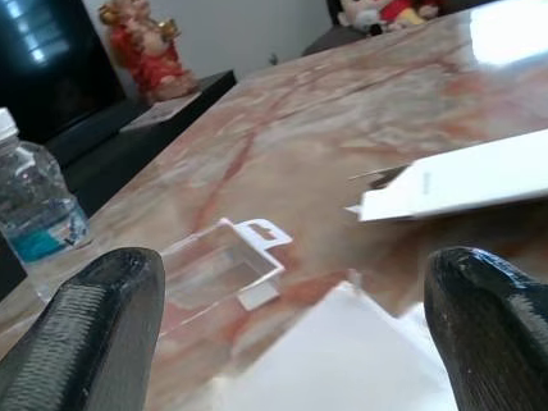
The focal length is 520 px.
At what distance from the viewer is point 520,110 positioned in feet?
1.337

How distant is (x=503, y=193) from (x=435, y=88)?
30.6 cm

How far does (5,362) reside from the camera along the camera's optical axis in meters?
0.061

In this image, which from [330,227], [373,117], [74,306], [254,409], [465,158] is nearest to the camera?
[74,306]

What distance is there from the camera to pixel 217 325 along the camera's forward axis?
27.8 centimetres

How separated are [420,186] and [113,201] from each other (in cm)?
37.0

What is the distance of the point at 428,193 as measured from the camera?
10.43 inches

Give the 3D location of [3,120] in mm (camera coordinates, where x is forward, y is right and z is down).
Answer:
(312, -168, -52)

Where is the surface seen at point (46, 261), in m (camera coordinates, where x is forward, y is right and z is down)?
(0.327, -0.148, 0.037)

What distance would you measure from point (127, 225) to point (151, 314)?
0.392 m

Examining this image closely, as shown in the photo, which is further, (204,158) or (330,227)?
(204,158)

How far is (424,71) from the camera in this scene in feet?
1.935

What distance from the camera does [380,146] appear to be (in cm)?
43.4

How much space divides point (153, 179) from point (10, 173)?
260mm

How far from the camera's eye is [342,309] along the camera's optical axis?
207mm

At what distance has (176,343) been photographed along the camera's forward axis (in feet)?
0.901

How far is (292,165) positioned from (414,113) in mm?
124

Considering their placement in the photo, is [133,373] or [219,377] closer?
[133,373]

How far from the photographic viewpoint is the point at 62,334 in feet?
0.208

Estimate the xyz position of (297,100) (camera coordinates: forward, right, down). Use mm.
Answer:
(658, 29, -133)

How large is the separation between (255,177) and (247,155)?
69 mm

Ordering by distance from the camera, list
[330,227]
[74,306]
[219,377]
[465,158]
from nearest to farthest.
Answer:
[74,306] → [219,377] → [465,158] → [330,227]

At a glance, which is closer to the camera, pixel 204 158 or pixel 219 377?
pixel 219 377
